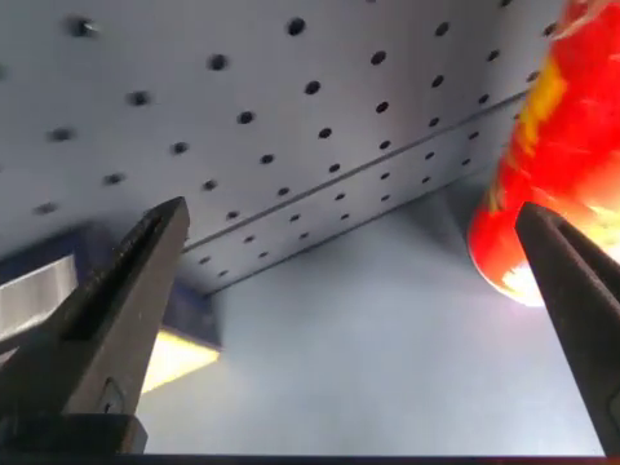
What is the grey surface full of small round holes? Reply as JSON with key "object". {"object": "pegboard panel"}
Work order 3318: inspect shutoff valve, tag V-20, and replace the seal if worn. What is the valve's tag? The valve's tag is V-20.
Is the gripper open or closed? It is open.
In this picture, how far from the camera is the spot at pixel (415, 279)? 22.3 cm
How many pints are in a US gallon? 8 pints
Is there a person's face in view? No, there isn't.
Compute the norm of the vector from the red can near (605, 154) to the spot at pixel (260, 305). 17.4 cm
